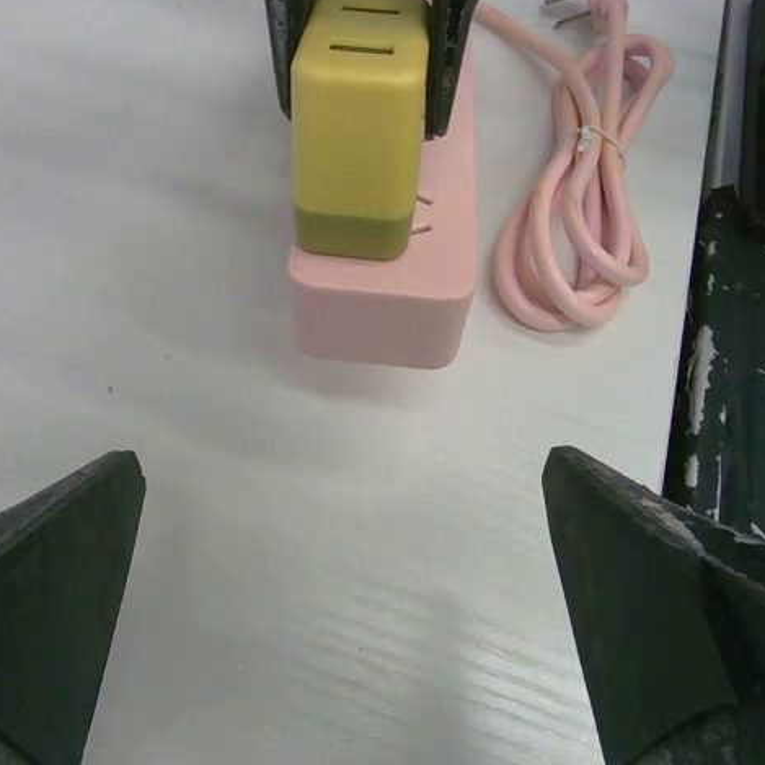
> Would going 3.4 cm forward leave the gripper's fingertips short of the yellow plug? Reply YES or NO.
YES
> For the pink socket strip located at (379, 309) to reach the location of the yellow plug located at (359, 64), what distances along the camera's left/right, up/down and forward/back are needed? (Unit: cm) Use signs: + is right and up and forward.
[-0.5, +4.3, -3.0]
